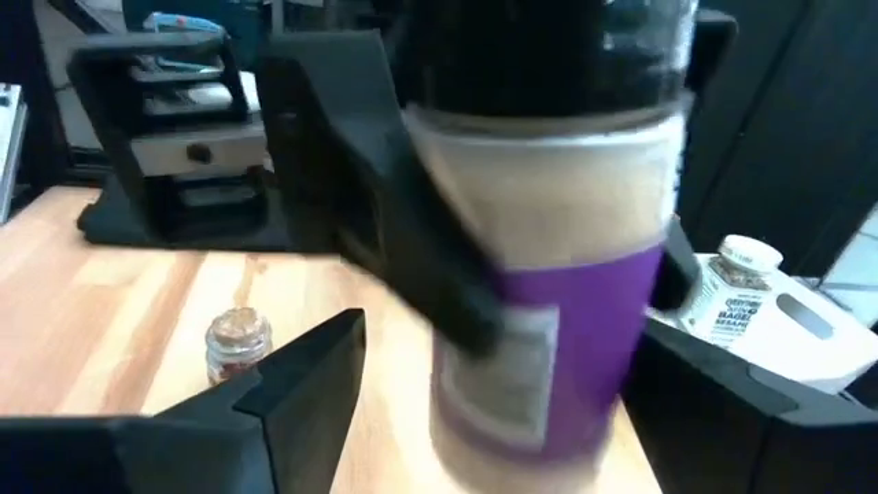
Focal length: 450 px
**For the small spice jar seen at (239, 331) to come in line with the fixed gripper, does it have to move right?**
Yes

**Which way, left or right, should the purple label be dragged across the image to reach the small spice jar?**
Left

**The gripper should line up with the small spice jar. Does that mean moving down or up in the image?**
Down

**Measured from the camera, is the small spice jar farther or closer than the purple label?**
Farther

